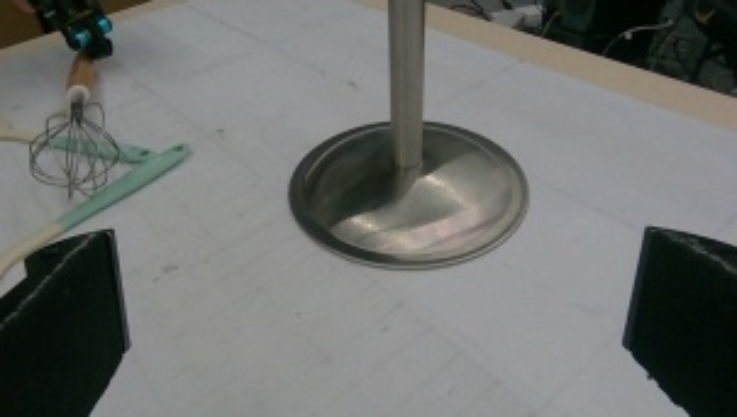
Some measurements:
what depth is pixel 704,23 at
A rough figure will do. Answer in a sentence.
It's roughly 1.06 metres from the lens.
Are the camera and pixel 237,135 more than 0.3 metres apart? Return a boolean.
True
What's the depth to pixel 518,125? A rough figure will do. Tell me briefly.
Approximately 0.39 metres.
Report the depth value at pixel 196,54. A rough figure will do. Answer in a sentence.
Its depth is about 0.51 metres.
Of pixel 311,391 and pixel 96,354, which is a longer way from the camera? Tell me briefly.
Probably pixel 311,391.
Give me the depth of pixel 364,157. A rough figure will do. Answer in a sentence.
That's 0.36 metres.
